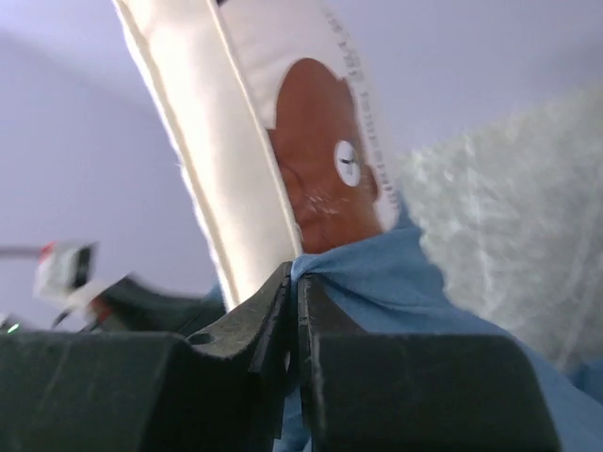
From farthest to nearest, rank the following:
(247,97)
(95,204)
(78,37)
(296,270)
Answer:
(95,204)
(78,37)
(247,97)
(296,270)

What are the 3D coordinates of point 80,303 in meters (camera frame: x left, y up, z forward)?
(0.208, -0.073, 0.334)

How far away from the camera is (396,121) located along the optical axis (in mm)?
722

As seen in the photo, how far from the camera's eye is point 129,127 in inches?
35.32

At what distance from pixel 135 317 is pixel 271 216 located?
10.38 inches

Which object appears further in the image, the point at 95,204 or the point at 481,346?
the point at 95,204

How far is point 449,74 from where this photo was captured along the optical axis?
58.3 centimetres

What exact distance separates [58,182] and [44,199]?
0.046 meters

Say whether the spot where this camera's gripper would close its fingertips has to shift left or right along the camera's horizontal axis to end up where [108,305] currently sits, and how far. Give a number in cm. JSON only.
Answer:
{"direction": "left", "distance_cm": 18.2}

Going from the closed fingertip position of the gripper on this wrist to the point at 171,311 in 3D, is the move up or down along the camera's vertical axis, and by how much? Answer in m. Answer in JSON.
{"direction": "down", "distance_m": 0.069}

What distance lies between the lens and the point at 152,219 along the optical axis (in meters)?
0.901

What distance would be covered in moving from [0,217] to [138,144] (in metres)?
0.320

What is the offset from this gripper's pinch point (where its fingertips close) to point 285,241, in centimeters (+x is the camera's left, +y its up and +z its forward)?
(0.5, 1.1, 0.9)

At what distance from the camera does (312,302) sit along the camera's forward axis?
9.9 centimetres

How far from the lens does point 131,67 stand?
0.768 m

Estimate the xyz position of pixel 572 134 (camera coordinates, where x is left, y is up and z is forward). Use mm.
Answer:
(-374, 127, 519)

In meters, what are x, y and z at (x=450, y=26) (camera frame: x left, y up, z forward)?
(-0.196, 0.273, 0.507)

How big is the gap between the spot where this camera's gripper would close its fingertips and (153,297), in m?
0.273

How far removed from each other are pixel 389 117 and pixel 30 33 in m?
0.745

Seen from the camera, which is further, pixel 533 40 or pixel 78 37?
pixel 78 37

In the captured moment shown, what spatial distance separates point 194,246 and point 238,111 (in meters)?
0.843

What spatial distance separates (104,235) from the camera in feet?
2.739

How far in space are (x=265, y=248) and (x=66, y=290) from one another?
27.4cm

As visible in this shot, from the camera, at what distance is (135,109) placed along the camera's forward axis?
0.909m

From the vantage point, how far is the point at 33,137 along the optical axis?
0.780 m

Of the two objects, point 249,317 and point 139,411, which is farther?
point 249,317

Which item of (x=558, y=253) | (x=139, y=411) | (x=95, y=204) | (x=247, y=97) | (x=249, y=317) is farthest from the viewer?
(x=95, y=204)
